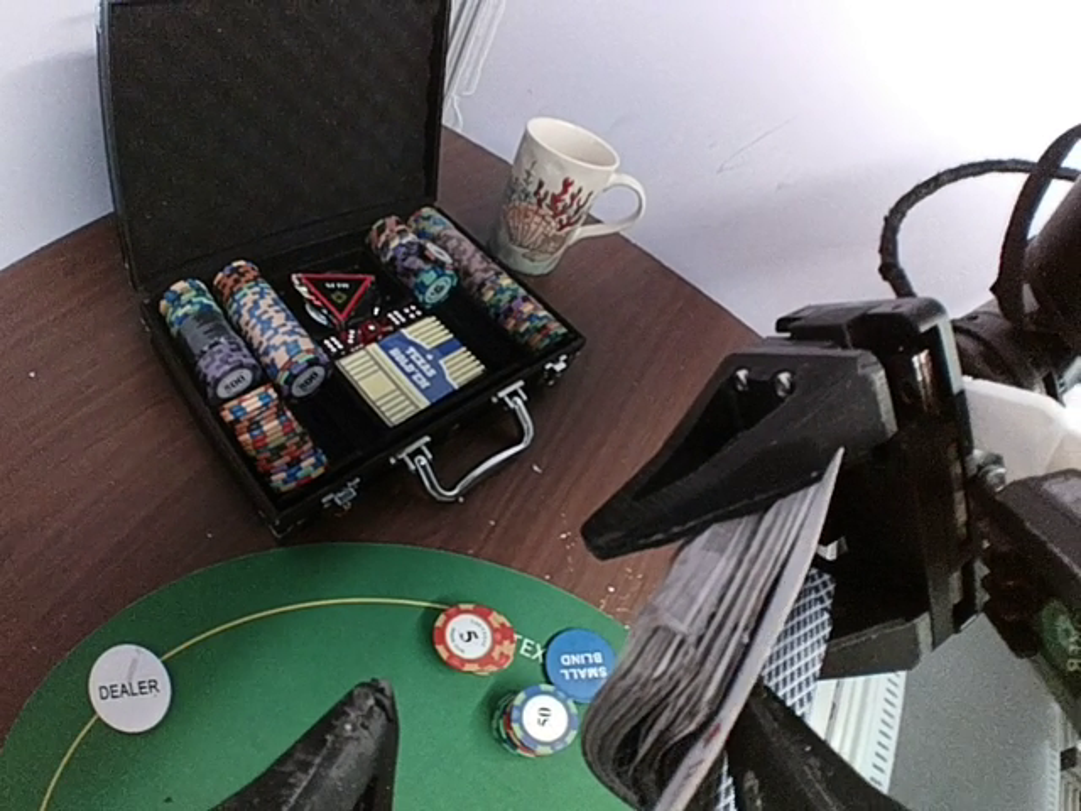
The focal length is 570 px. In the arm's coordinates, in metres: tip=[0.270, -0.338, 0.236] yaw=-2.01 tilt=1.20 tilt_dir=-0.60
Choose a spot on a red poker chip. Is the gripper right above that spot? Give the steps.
Red poker chip: at (470, 634)
Where the gripper would land: (562, 713)
Offset right in the picture ~ 0.027 m (measured in the arm's xy plane; from this camera angle, the point appears left of the landing spot)
Offset up in the picture ~ 0.089 m
Picture right, in the arm's axes = (cos(yaw), sin(yaw)) = (cos(-2.01), sin(-2.01)) = (-0.425, -0.905)
Picture up, in the arm's axes = (-sin(yaw), cos(yaw)) = (0.905, -0.425)
Move = offset right * picture right + offset up * picture up = 0.027 * (-0.425, -0.905) + 0.089 * (0.905, -0.425) = (0.069, -0.062) m
New position = tip + move = (0.270, -0.338) + (0.069, -0.062) = (0.339, -0.400) m
Length of the move = sqrt(0.069**2 + (-0.062)**2) = 0.093 m
Lined up (within 0.02 m)? 0.093 >= 0.02, so no
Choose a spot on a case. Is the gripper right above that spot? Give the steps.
Case: at (276, 125)
Where the gripper would land: (562, 713)
Offset right in the picture ~ -0.197 m
Offset up in the picture ~ 0.375 m
Picture right, in the arm's axes = (cos(yaw), sin(yaw)) = (cos(-2.01), sin(-2.01)) = (-0.425, -0.905)
Picture up, in the arm's axes = (-sin(yaw), cos(yaw)) = (0.905, -0.425)
Move = offset right * picture right + offset up * picture up = -0.197 * (-0.425, -0.905) + 0.375 * (0.905, -0.425) = (0.423, 0.019) m
New position = tip + move = (0.270, -0.338) + (0.423, 0.019) = (0.693, -0.319) m
Length of the move = sqrt(0.423**2 + 0.019**2) = 0.423 m
Lined up (within 0.02 m)? 0.423 >= 0.02, so no
